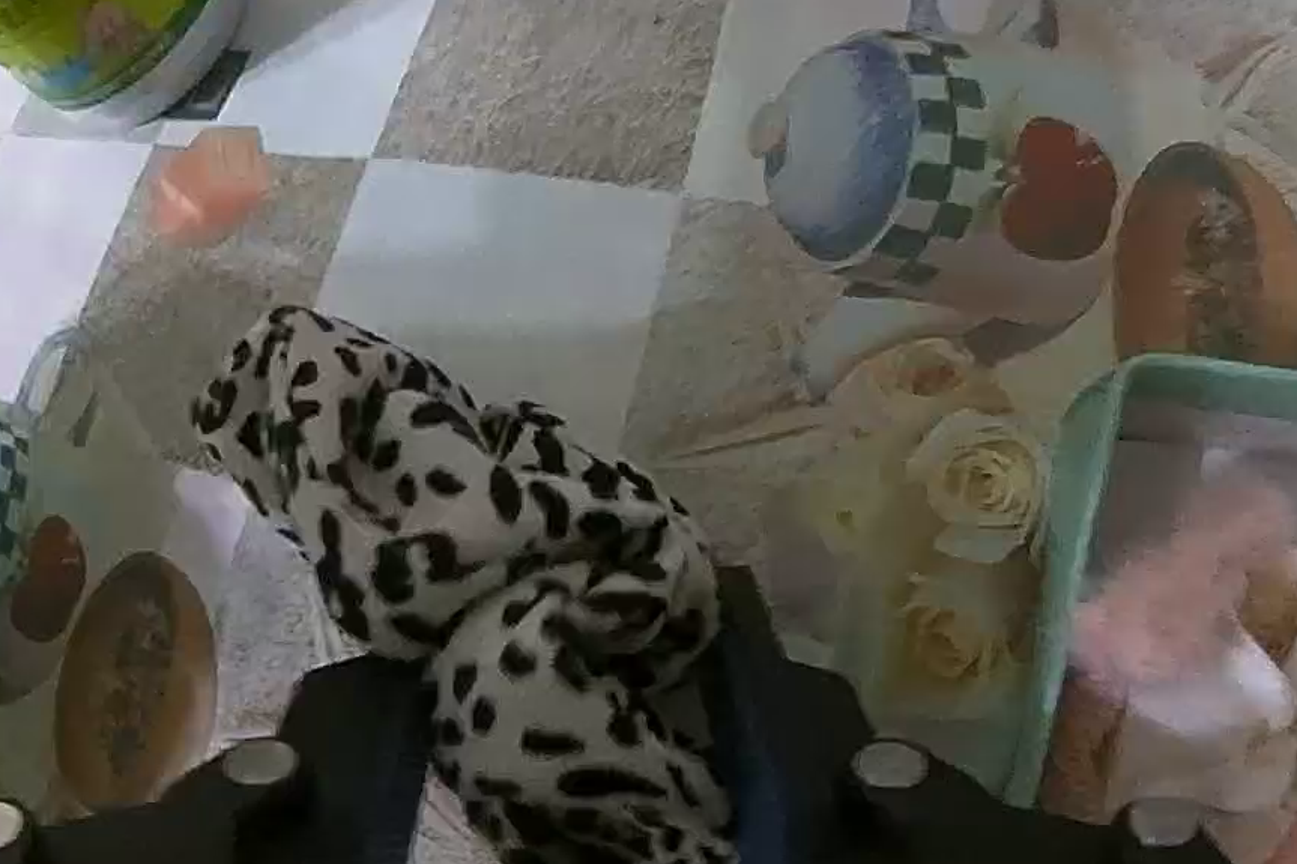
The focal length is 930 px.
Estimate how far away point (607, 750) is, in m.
0.081
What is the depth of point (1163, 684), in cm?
8.1
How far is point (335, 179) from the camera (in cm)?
17.5
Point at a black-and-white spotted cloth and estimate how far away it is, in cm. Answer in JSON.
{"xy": [502, 579], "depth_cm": 9.4}
